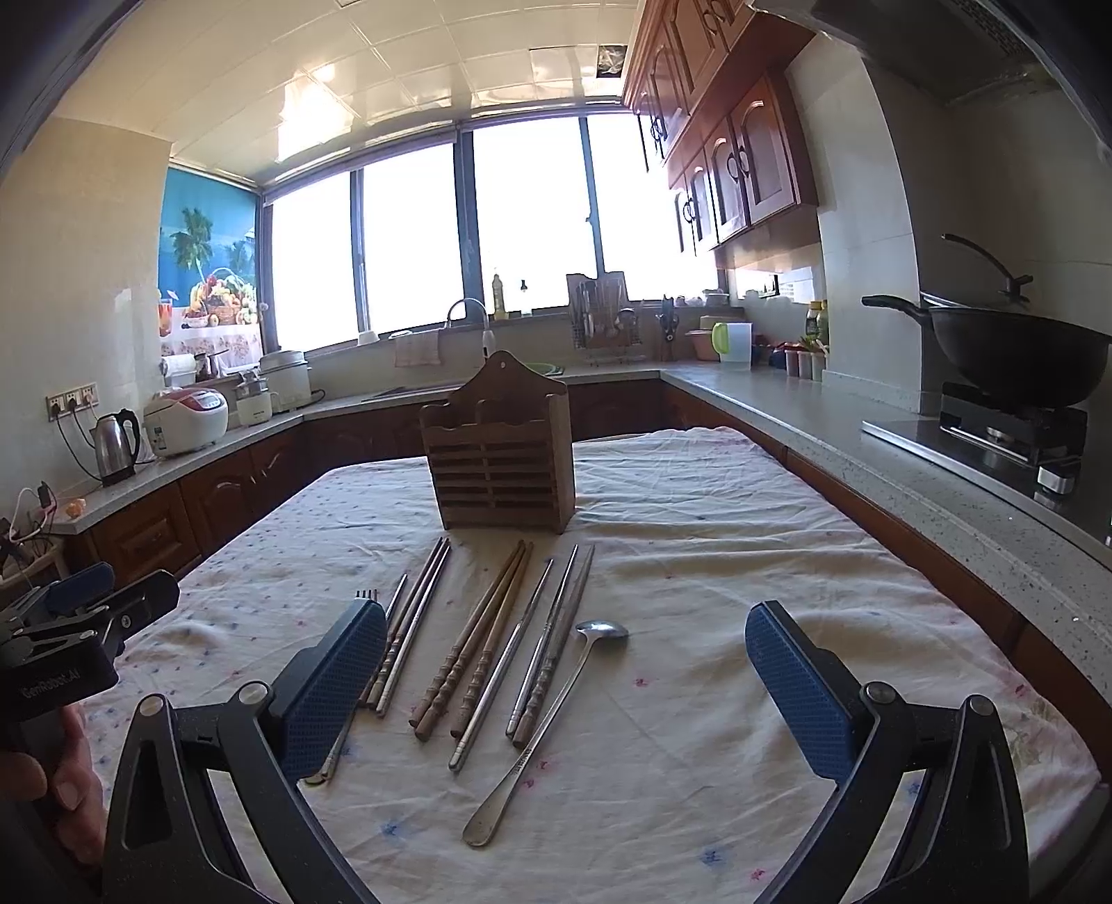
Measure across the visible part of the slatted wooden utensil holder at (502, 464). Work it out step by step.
True span: about 19.1 cm
Edges: (491, 354), (501, 527)
Span in pixels = sqrt((501 - 491)^2 + (527 - 354)^2) = 173 px
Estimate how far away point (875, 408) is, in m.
0.63
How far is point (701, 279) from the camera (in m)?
1.95
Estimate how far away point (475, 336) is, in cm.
191.4
